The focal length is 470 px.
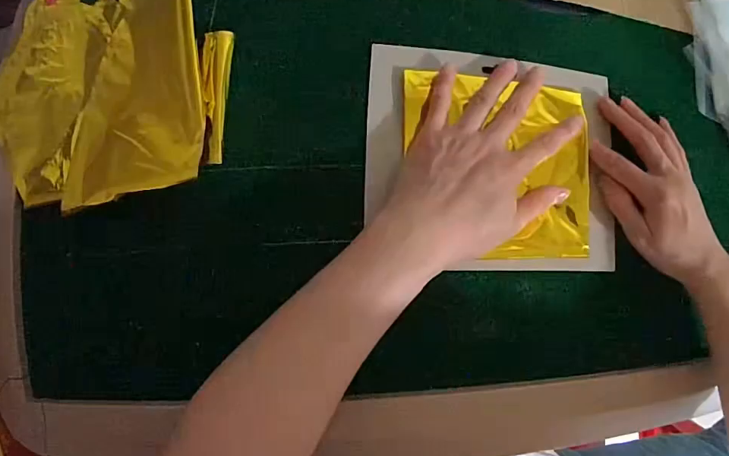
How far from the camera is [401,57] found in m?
0.33

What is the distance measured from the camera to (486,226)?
0.951 ft

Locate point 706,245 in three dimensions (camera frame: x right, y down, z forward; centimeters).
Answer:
(25.1, 0.4, 28.0)

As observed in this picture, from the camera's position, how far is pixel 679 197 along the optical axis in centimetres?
29.0

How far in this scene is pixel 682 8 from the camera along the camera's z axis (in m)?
0.34

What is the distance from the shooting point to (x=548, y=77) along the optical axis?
346mm

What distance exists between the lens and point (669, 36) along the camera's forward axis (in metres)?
0.34

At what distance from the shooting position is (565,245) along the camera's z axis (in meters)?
0.32

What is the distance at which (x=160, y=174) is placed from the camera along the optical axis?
28.7 cm

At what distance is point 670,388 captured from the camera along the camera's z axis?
1.020 ft

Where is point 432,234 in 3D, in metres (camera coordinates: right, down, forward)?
(0.040, 0.003, 0.272)
